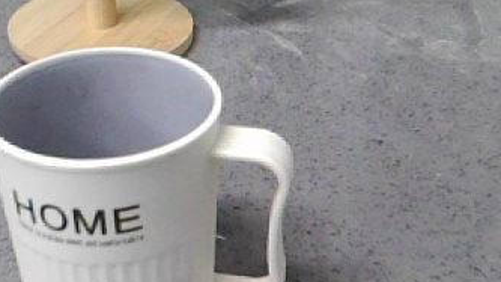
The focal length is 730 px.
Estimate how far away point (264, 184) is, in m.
0.363
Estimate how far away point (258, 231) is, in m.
0.335
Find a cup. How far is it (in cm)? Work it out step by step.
Position in the image: (112, 210)
Opposite edges: (9, 232), (292, 160)
Size in pixels = √((292 − 9)² + (232 − 160)²) = 292 px
Actual size ≈ 9.8 cm
Depth = focal length × actual size ÷ size in pixels = 730 × 9.8 ÷ 292 = 24.5 cm
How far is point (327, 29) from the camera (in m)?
0.506
